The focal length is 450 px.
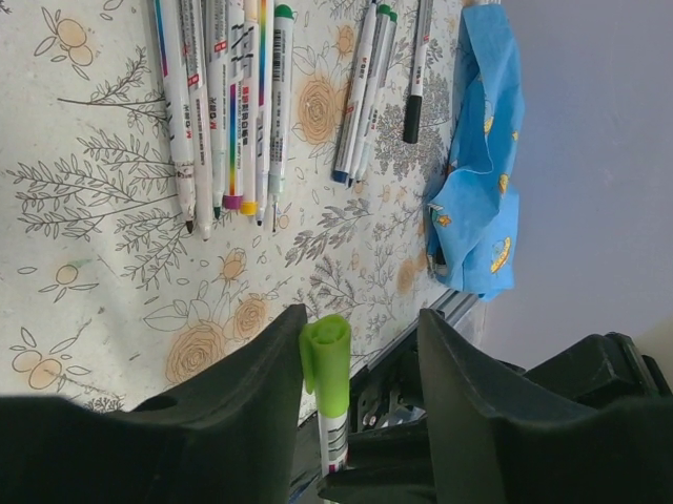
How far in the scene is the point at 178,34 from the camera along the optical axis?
20.3cm

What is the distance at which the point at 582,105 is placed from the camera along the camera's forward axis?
0.570 metres

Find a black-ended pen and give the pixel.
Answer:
(414, 72)

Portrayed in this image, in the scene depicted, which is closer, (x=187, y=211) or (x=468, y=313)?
(x=187, y=211)

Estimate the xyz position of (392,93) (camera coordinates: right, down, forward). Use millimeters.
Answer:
(48, -133, 377)

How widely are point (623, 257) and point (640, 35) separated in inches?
11.19

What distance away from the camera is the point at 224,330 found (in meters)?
0.271

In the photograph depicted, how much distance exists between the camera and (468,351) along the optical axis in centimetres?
10.0

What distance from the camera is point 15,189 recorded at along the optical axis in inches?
6.79

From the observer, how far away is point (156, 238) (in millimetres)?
224

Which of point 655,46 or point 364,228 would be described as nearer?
point 364,228

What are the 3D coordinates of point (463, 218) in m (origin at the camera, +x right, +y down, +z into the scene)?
(0.137, -0.035, 0.477)

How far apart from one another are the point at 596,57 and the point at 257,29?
0.499m

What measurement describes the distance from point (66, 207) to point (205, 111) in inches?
2.92

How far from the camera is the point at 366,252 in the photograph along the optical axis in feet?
1.280

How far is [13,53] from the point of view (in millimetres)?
164

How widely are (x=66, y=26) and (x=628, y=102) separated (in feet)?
1.974

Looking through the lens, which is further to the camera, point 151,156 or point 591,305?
point 591,305
